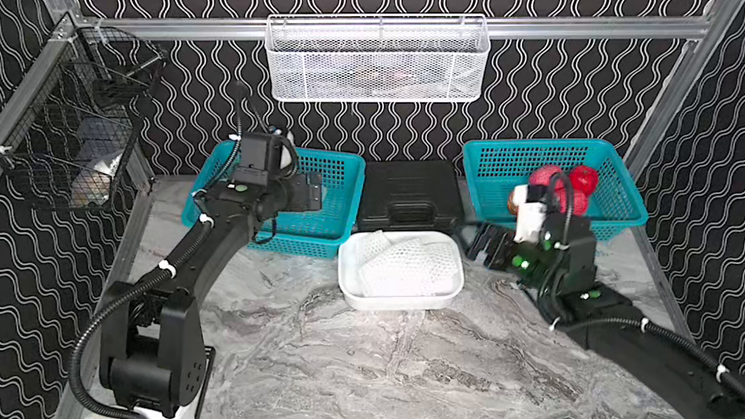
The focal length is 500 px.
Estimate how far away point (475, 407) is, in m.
0.886
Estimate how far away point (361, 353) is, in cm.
94.7
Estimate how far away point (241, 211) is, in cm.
65.2
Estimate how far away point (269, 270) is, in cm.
107.6
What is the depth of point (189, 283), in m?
0.537
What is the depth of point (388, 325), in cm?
98.4
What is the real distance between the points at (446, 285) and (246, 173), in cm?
46.2
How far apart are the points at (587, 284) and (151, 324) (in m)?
0.551
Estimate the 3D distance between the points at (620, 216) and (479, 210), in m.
0.321
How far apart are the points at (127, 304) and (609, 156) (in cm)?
106.3
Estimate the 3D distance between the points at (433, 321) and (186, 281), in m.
0.567
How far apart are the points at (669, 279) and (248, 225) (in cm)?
94.4
